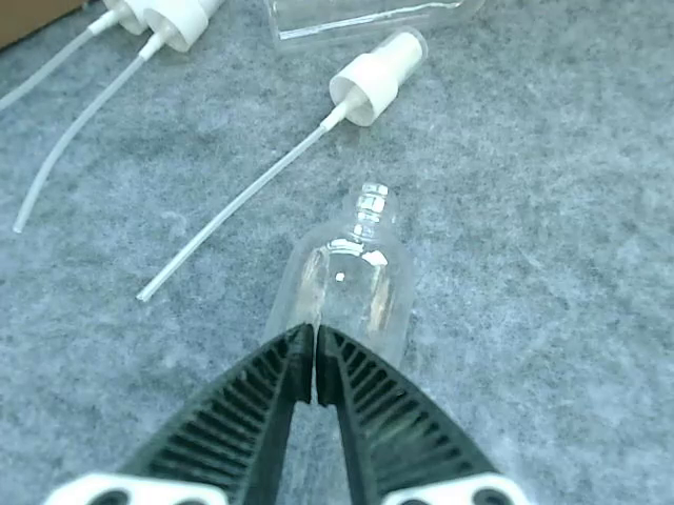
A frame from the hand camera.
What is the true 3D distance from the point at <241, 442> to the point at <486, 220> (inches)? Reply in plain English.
Around 4.7 inches, point to point.
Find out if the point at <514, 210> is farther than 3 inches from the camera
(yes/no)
Yes.
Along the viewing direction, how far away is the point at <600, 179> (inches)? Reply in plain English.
The depth is 6.9 inches.
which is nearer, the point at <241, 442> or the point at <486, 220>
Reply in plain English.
It's the point at <241, 442>.
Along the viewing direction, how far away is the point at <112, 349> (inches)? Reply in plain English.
Depth: 6.5 inches.
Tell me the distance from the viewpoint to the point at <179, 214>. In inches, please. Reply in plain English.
I'd estimate 7.1 inches.
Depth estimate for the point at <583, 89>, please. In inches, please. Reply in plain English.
That's 7.4 inches.
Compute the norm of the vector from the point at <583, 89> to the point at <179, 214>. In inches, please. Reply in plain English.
Approximately 6.5 inches.
